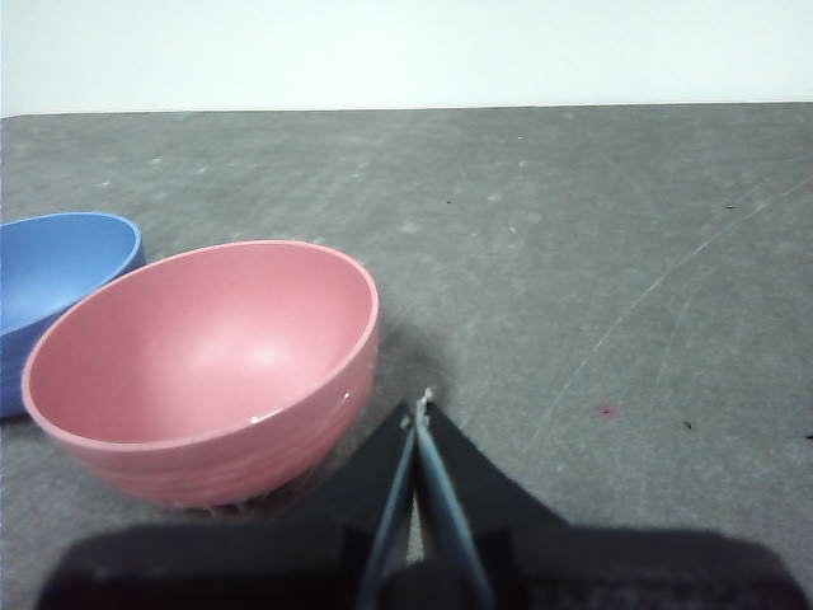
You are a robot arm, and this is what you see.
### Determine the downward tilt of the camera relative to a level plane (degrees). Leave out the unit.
34

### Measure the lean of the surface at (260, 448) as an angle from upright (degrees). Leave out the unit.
5

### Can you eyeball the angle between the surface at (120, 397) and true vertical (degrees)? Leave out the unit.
36

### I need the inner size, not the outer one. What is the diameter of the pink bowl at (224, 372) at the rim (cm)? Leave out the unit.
14.7

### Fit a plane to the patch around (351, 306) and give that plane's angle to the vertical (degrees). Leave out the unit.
23

